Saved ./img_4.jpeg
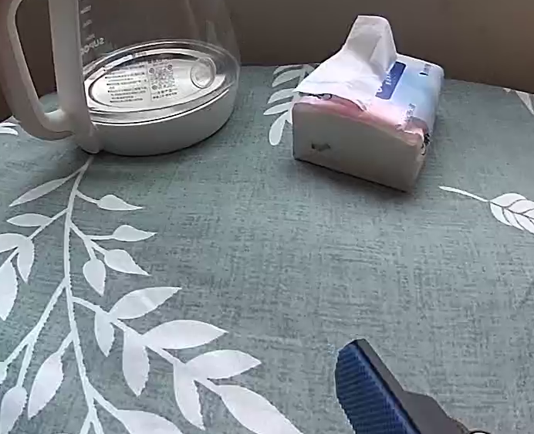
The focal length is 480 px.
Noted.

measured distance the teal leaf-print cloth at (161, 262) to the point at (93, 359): 70 millimeters
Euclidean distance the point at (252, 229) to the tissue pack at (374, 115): 110 millimeters
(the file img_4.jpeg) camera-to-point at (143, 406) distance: 194 millimeters
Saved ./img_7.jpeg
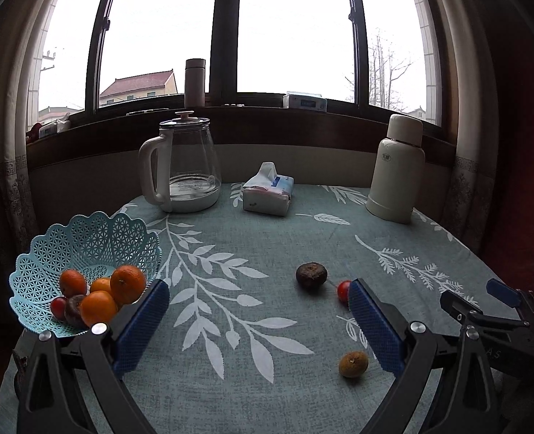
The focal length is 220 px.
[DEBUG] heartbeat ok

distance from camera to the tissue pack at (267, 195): 441 millimeters
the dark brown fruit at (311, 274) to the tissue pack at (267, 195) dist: 217 millimeters
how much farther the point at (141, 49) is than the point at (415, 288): 316 millimeters
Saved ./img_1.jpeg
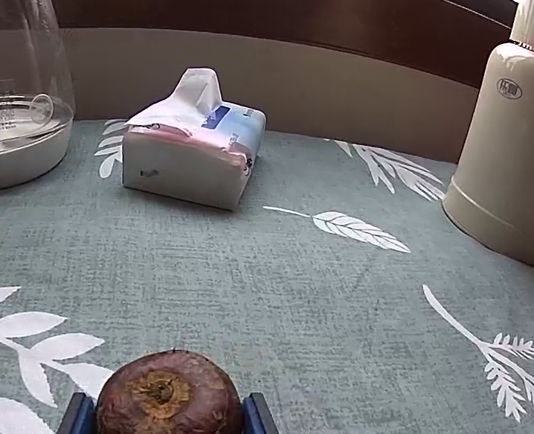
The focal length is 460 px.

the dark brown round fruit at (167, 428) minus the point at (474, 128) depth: -307 millimeters
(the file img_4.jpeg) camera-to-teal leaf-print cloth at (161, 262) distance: 260 millimeters
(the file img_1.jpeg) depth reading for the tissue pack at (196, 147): 323 millimeters
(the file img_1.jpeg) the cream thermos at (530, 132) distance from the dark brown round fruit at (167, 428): 382 millimeters
